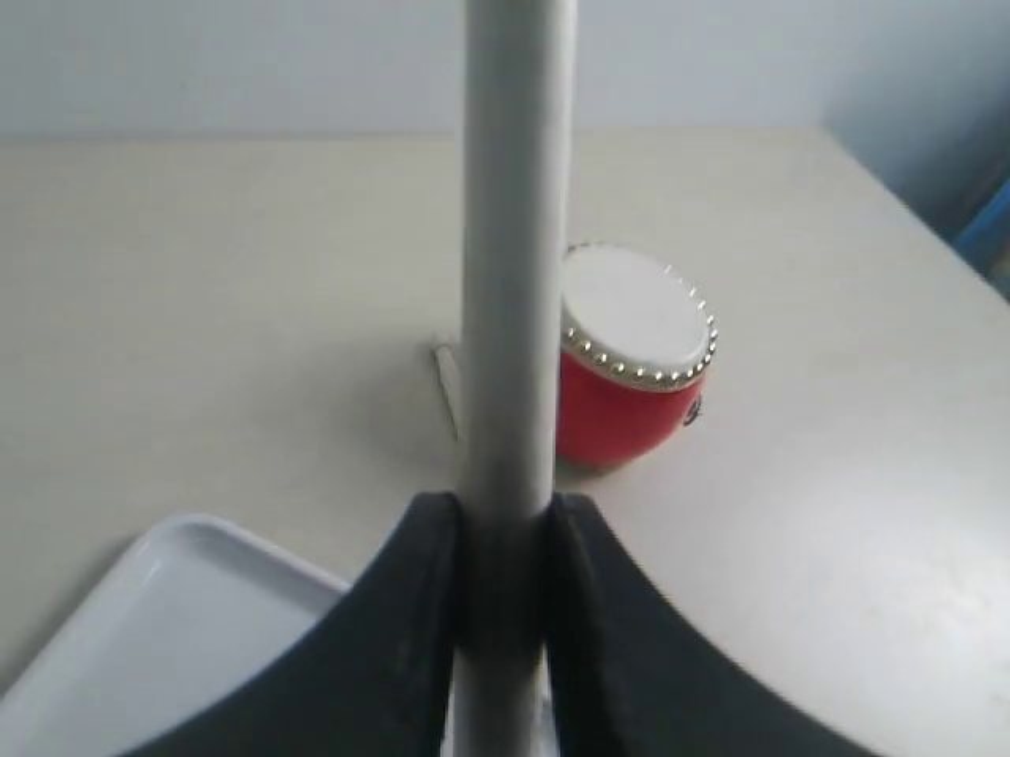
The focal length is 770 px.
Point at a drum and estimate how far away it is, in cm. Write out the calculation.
Pixel: (639, 335)
Edges: (635, 456), (641, 254)
Span in pixels = sqrt((641 - 635)^2 + (456 - 254)^2) = 202 px
Actual span: about 13.5 cm
Distance = focal length * actual span / span in pixels = 770 * 13.5 / 202 = 51.5 cm
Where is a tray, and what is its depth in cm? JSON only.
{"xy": [201, 603], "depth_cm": 39.3}
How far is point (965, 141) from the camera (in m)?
1.13
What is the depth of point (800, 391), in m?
0.65
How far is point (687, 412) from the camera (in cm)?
50.6
